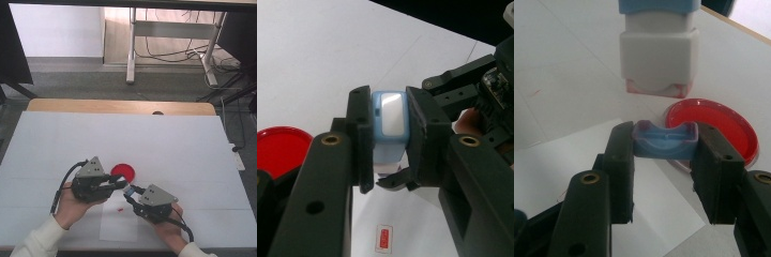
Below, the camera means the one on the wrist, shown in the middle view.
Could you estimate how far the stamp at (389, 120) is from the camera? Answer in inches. roughly 4.1 in
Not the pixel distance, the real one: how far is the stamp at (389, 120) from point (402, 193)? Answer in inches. roughly 5.3 in
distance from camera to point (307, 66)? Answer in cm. roughly 31.1 cm
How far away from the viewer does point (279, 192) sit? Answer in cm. roughly 7.1 cm
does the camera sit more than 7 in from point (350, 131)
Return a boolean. false
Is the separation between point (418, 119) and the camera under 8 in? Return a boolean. true
